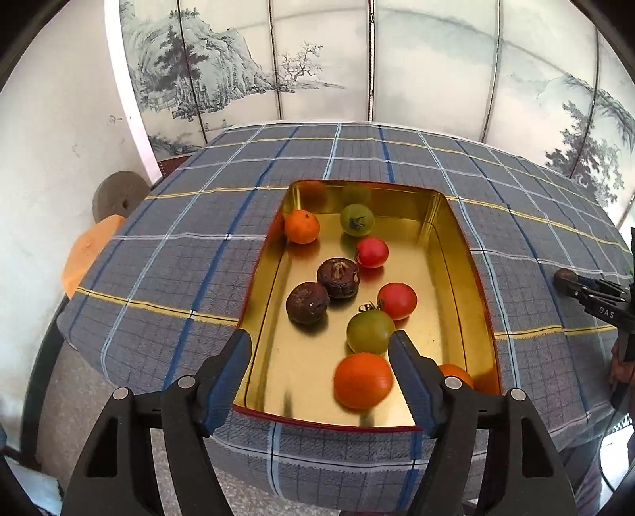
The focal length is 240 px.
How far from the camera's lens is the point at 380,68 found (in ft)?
2.128

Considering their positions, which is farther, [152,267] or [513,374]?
[152,267]

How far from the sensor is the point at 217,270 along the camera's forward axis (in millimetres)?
245

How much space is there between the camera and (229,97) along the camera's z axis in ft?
3.194

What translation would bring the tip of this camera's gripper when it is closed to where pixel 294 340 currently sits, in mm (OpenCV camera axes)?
(-19, 23, 62)

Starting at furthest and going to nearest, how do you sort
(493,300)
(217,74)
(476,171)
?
(217,74), (476,171), (493,300)

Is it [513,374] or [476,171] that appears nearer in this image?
[513,374]

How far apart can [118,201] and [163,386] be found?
4.939 ft

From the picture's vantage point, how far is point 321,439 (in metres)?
0.141

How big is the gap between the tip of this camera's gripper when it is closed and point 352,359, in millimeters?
35

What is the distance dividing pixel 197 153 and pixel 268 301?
0.475 meters

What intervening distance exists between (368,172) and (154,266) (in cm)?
34.0

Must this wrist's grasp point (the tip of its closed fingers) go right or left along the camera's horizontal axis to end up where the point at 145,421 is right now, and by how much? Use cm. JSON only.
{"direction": "left", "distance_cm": 5.9}

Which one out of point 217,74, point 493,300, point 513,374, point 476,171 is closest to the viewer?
point 513,374

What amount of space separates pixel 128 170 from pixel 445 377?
1.847 metres

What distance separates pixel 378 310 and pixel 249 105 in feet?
4.153

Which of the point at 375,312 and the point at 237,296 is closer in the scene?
the point at 375,312

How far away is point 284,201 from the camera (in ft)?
0.778

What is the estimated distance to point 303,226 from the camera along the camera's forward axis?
239mm

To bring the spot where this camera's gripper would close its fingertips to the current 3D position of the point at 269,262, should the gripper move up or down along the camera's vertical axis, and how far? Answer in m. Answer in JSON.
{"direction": "up", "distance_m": 0.040}

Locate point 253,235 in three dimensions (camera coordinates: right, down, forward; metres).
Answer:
(-0.075, -0.040, 0.277)

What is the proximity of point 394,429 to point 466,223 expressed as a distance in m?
0.274

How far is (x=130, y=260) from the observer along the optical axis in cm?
26.5

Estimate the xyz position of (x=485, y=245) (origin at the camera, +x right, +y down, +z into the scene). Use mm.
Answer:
(207, -29, 250)

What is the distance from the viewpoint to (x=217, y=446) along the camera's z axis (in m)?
0.143

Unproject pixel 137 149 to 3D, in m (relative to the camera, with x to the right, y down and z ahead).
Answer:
(-1.249, -0.823, 1.189)

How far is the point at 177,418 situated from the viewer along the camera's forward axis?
5.3 cm
